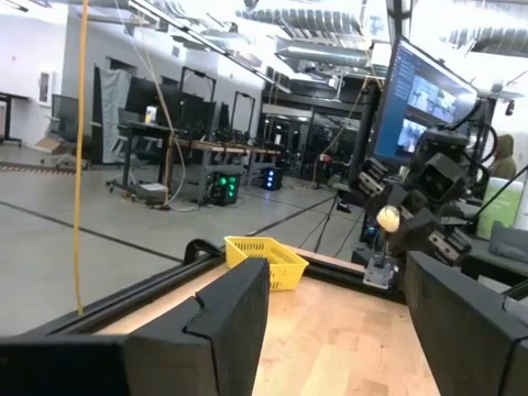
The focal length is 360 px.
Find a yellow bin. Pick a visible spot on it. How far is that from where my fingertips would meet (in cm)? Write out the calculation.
Where the fingertips would meet: at (336, 263), depth ≈ 11.0 cm
Yellow bin: at (257, 248), depth ≈ 75.1 cm
Forward = object depth − fingertip depth = 75.1 − 11.0 = 64.1 cm
Right of the fingertips ≈ -10.6 cm
Down from the fingertips ≈ 8.0 cm
Total distance = √(forward² + right² + down²) = √(64.1² + (-10.6)² + 8.0²) = 65.5 cm
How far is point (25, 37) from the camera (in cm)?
553.5
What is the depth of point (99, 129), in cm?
539.9
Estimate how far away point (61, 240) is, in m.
2.794
